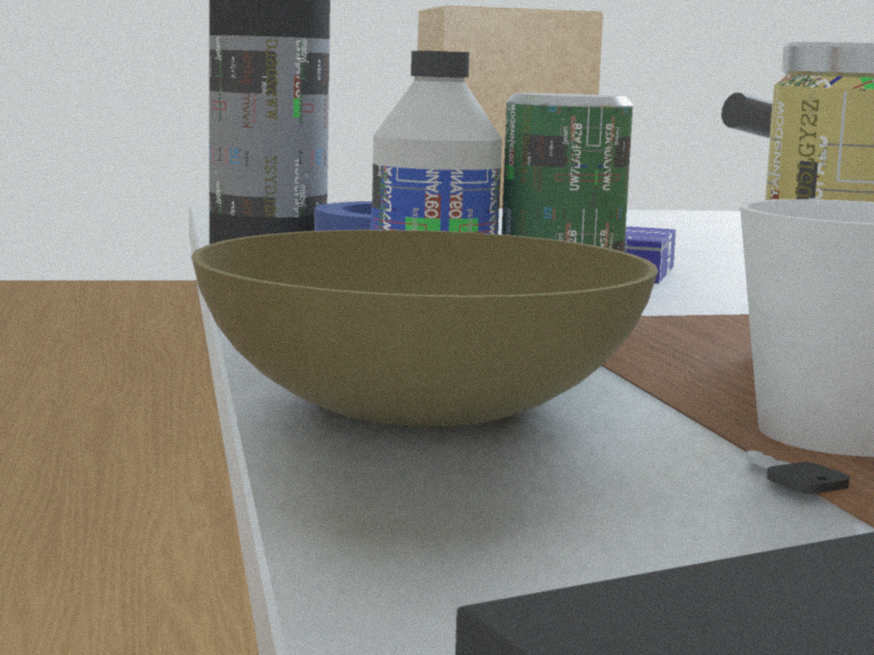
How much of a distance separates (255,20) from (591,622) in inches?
23.97

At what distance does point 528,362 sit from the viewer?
487mm

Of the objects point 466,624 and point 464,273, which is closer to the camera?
point 466,624

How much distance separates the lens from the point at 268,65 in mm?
835

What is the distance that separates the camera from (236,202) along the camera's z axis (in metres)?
0.854

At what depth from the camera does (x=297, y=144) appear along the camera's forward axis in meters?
0.851

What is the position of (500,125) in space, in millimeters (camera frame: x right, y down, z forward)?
(143, -457, 3097)

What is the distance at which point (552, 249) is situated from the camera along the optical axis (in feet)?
2.045

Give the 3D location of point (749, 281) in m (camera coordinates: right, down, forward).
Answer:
(0.118, -0.017, 0.517)

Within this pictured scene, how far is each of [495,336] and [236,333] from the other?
0.102 meters

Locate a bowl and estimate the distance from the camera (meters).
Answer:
(422, 335), 0.470 meters

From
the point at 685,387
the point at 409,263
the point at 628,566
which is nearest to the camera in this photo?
the point at 628,566

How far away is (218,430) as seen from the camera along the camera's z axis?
9.913ft

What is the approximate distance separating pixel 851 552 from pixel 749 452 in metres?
0.149

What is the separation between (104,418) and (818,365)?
9.044 feet

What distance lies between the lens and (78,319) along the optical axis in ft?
13.874

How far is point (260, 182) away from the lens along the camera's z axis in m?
0.849

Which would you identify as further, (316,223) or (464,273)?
(316,223)
